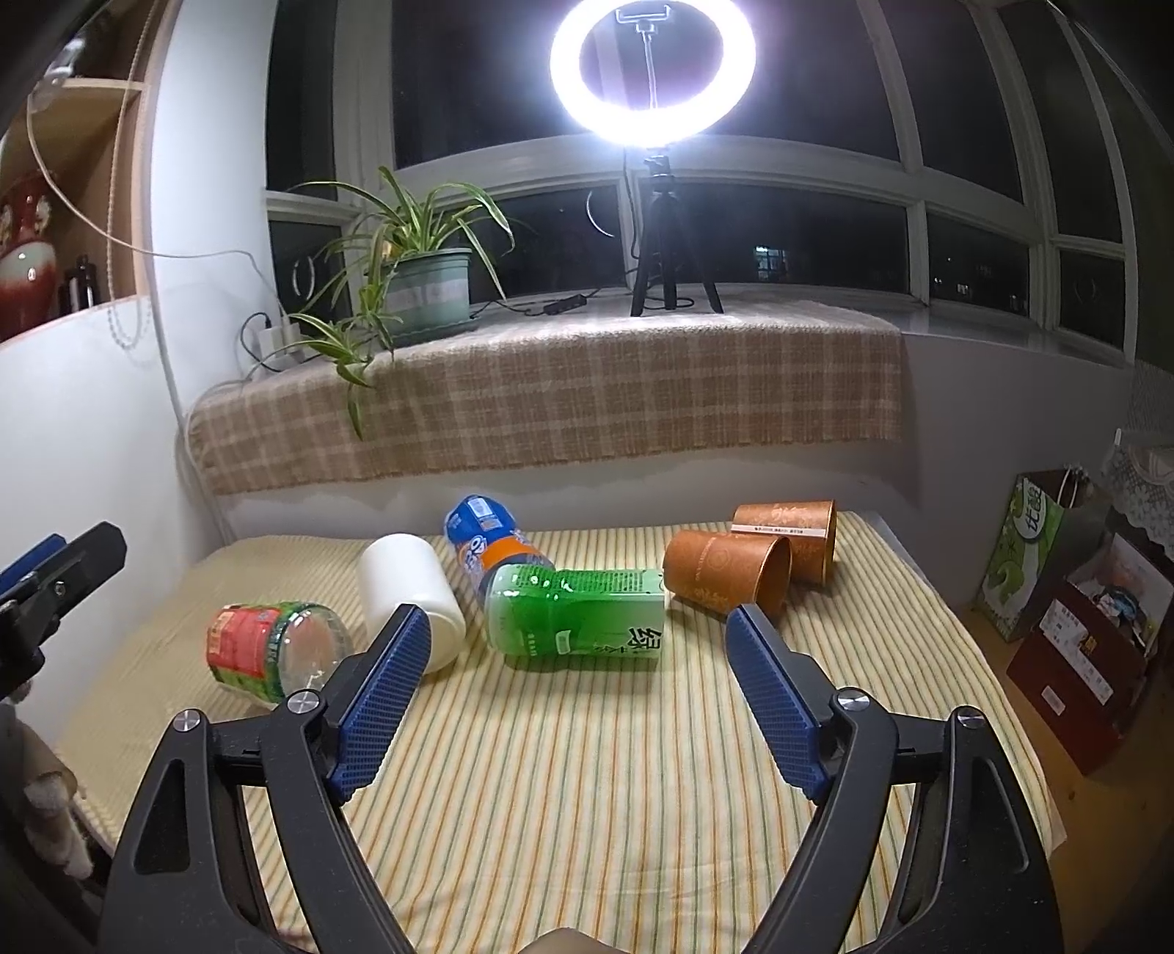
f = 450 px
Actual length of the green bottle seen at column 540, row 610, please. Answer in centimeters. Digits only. 11.3
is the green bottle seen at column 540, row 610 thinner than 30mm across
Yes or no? no
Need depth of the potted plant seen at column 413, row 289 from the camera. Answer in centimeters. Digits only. 49.6
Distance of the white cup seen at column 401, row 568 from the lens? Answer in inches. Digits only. 11.8
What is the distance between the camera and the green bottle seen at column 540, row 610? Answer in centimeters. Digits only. 27.5
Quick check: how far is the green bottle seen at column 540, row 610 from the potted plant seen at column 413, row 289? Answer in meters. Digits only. 0.431
